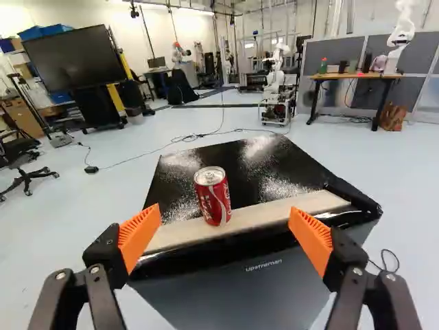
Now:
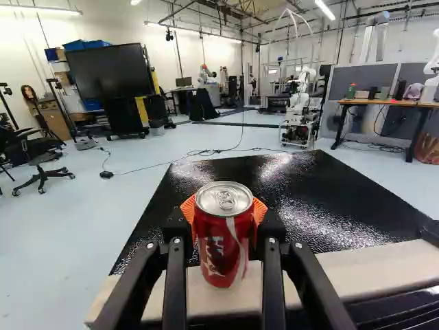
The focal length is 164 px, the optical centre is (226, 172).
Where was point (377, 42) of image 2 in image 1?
[347, 13]
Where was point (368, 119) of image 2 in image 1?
[340, 93]
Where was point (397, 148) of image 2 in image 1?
[365, 119]
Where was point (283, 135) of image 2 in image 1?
[262, 114]
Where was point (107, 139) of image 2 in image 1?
[83, 132]
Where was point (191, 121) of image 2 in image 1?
[169, 106]
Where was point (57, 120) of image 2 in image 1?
[27, 118]
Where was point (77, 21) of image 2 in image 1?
[30, 4]
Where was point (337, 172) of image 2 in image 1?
[287, 150]
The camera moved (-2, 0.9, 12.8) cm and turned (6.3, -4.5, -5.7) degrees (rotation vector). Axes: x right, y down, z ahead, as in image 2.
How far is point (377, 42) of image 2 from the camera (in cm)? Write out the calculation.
In image 1: (347, 13)
Lens distortion: too large to triangulate
Depth by eye ~ 255.3 cm
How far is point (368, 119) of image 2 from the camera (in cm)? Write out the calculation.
In image 1: (340, 93)
Lens distortion: small
Without the rotation = (340, 93) rotated by (-6.3, 4.5, 5.7) degrees = (361, 122)
Parallax in x = 361 - 368 = -7 px, too small to triangulate
Depth by eye ~ 264.5 cm
